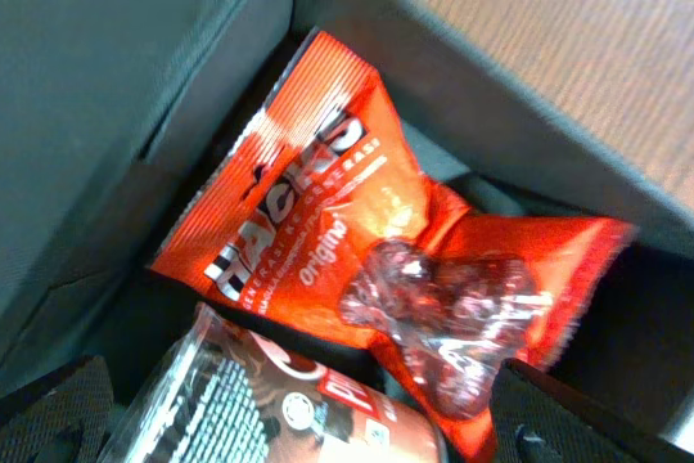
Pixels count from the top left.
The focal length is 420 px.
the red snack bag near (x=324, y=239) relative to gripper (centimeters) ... right: 1.0, up: 0.5 and forward: 5.8
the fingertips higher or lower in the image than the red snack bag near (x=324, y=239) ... lower
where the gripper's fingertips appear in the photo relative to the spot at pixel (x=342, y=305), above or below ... below
